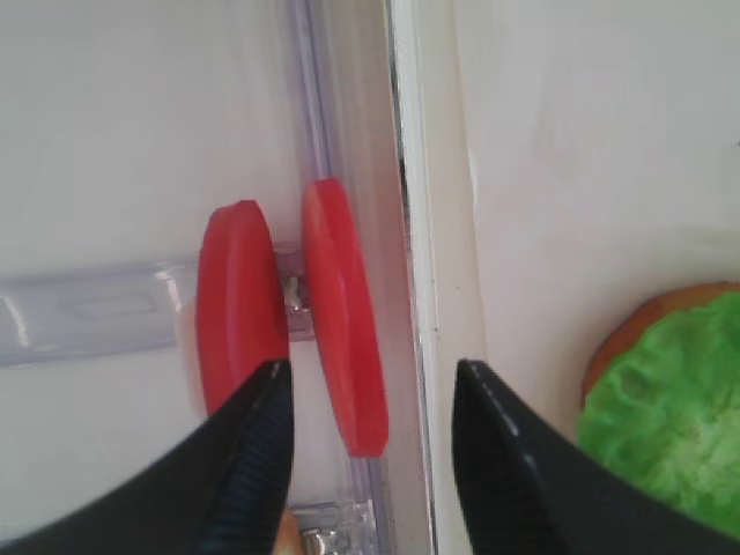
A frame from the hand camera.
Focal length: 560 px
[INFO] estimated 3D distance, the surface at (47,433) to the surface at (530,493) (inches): 8.5
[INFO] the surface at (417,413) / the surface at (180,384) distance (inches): 3.7
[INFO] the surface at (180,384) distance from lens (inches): 8.7
